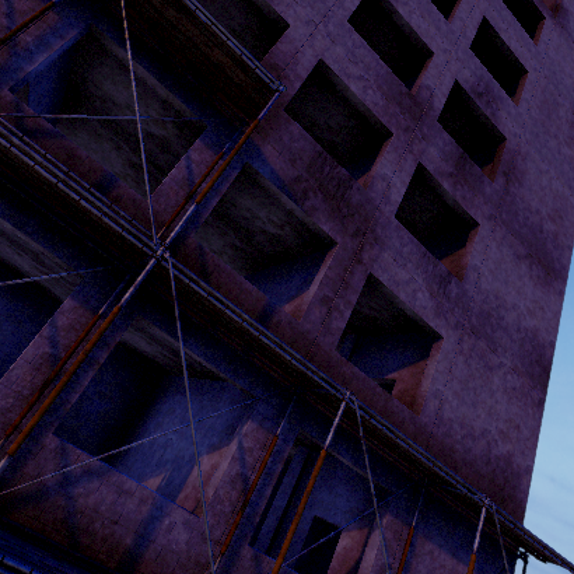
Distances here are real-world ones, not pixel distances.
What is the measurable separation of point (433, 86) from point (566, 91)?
8838 mm

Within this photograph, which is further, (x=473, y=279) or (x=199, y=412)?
(x=473, y=279)

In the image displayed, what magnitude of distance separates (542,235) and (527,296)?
2.59 m

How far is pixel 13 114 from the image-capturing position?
6.94 m

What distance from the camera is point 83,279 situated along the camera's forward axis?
294 inches

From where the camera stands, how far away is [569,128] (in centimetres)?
1799

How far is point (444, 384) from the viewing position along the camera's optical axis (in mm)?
11852

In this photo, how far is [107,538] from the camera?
726 centimetres

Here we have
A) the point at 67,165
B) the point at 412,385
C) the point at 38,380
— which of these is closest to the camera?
the point at 38,380

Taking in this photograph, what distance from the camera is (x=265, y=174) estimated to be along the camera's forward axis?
31.8ft

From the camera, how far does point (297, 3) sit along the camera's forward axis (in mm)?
10936

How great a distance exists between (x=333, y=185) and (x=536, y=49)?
13.4 meters

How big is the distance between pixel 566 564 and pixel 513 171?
11.1 m

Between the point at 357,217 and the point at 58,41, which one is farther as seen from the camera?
the point at 357,217

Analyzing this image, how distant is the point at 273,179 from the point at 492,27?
41.0 feet

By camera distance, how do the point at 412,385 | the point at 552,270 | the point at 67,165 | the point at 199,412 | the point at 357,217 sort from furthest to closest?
the point at 552,270 → the point at 412,385 → the point at 199,412 → the point at 357,217 → the point at 67,165

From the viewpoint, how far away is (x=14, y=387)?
267 inches

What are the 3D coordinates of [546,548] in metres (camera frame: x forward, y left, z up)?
(10.55, -5.58, -5.56)

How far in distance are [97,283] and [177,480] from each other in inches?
208

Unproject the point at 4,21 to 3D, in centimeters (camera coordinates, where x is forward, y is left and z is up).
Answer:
(717, 491, 462)

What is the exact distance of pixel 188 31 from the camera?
26.1 ft

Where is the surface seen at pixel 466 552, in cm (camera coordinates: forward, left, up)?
(1144, -421, -616)

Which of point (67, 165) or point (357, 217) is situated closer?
point (67, 165)
